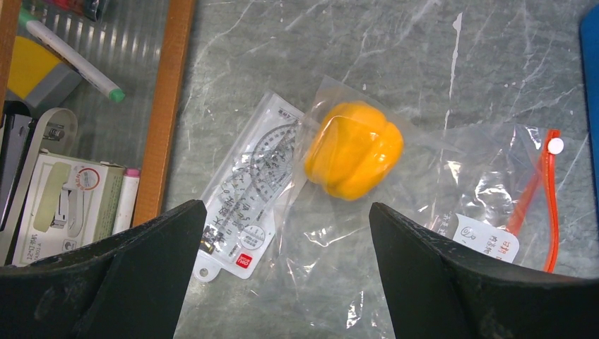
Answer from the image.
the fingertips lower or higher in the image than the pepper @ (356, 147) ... lower
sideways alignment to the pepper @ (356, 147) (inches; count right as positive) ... +2
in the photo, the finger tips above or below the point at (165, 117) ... below
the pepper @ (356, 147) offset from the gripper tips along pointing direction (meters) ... 0.10
